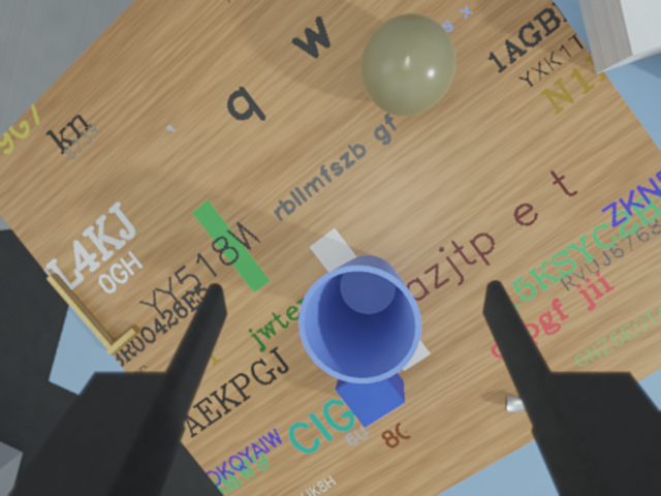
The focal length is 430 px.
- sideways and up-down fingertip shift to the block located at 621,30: 145 mm to the right, then 54 mm up
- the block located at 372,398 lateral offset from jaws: 18 mm to the right
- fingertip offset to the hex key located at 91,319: 202 mm to the left, then 152 mm down, then 177 mm forward
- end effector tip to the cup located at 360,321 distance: 196 mm
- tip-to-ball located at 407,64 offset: 30 mm to the right, then 38 mm up, then 165 mm forward
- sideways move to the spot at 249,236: 73 mm to the left
